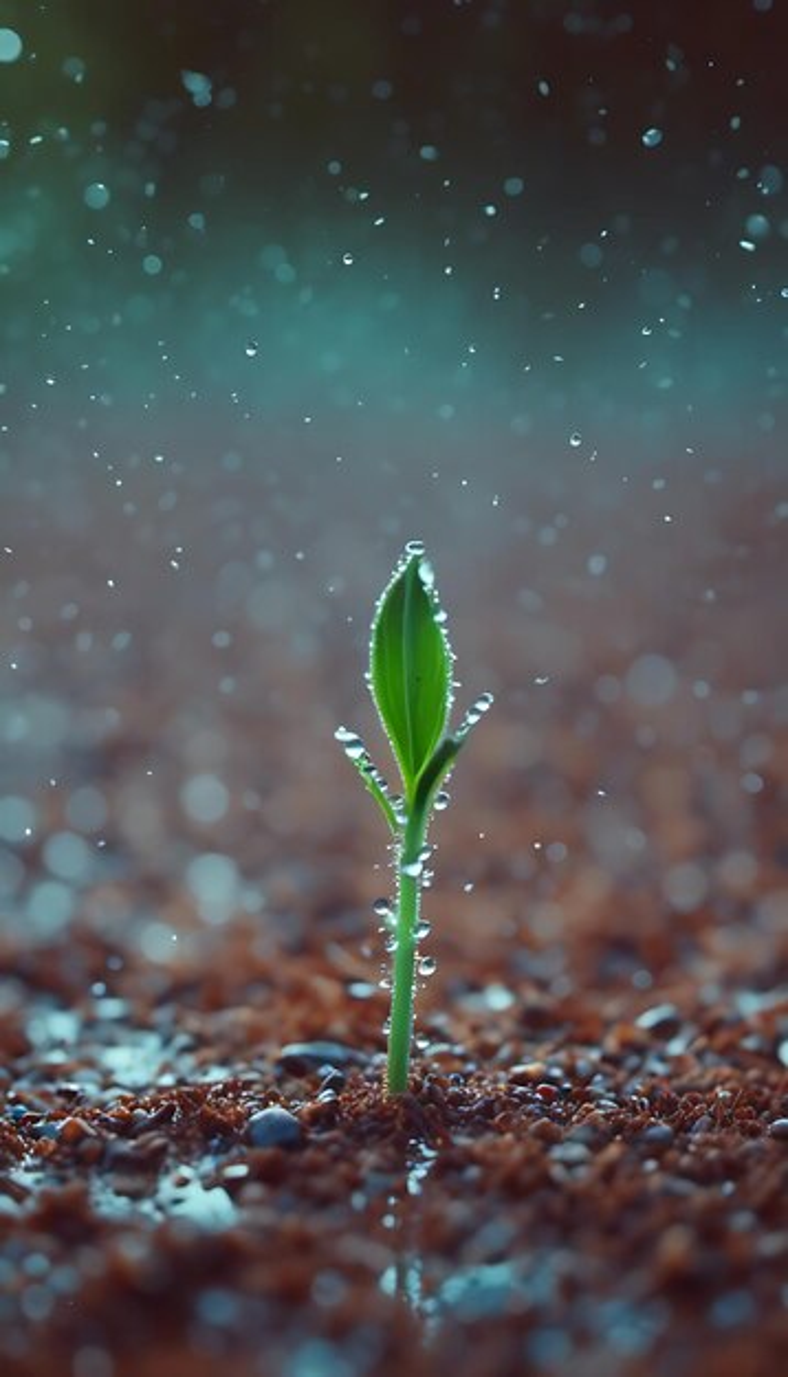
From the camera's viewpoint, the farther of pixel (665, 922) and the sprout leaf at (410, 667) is pixel (665, 922).
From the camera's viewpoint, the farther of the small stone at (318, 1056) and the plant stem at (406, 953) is the small stone.
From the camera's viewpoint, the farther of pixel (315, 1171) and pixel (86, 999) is pixel (86, 999).
